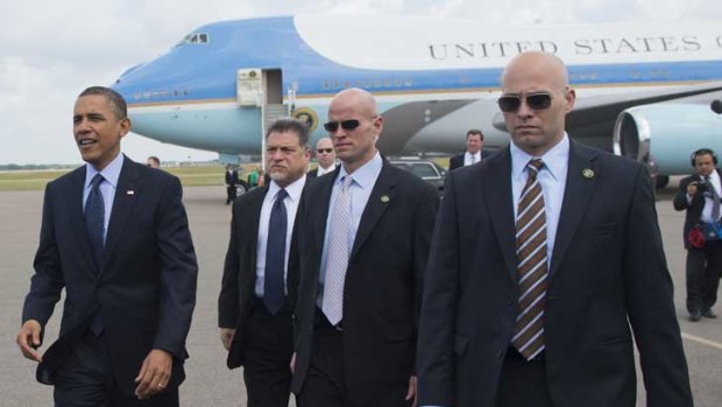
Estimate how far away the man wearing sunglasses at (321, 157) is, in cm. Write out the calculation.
Edges: (326, 137), (314, 177)
Real size: about 35.3 cm
Apparent size = sqrt((326 - 314)^2 + (177 - 137)^2) = 42 px
Focal length: about 800 px
Distance from the camera = focal length * real size / apparent size = 800 * 35.3 / 42 = 672.4 cm
